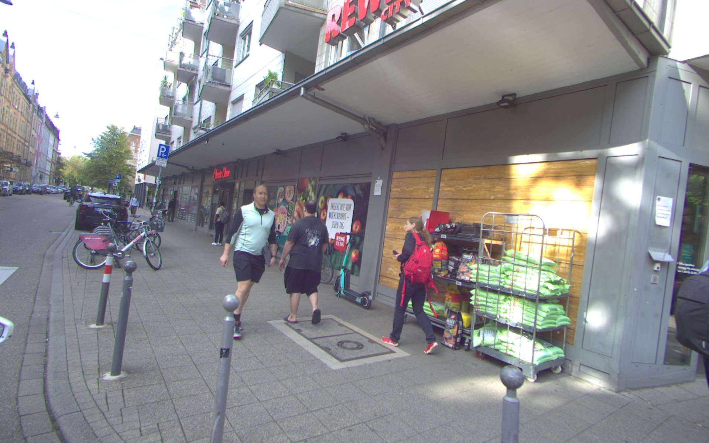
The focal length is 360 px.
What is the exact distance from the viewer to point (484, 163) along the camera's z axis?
545 cm

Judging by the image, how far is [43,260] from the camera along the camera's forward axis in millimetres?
7949

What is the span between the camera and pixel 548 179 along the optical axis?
15.4 feet

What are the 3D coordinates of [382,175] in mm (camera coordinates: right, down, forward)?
(526, -1062, 7227)

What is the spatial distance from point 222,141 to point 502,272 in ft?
34.0

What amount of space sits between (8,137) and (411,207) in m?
75.1

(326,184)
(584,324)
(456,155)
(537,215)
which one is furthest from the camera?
(326,184)

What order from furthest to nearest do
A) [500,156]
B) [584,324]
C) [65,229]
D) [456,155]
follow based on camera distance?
1. [65,229]
2. [456,155]
3. [500,156]
4. [584,324]

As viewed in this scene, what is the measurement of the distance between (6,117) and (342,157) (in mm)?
69647

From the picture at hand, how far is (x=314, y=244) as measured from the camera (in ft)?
16.4

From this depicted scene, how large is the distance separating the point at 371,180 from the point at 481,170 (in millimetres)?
2592

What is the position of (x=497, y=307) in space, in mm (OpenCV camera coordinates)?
(1659, 862, 4271)

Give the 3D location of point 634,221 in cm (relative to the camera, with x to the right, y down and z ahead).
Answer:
(298, -10, 389)

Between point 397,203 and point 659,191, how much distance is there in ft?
12.9

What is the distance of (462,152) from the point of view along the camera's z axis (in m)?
5.84

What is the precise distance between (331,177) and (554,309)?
6164 millimetres

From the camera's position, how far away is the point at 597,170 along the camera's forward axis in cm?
425

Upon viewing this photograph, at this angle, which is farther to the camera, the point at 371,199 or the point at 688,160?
the point at 371,199

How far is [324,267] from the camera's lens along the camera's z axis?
5.19 metres

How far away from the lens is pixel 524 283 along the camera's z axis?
13.2 ft

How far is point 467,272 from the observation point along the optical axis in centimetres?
478

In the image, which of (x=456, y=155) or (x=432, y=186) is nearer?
(x=456, y=155)

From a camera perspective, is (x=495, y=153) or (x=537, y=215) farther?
(x=495, y=153)
